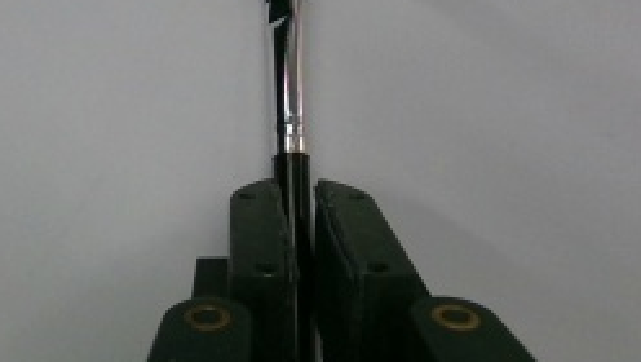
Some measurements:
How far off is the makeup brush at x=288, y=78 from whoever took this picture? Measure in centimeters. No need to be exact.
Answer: 13 cm
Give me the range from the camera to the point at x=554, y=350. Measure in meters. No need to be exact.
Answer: 0.11 m
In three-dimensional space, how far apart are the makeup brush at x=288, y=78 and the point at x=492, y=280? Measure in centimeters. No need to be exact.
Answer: 6 cm
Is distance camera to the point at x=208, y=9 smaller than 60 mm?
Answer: nope
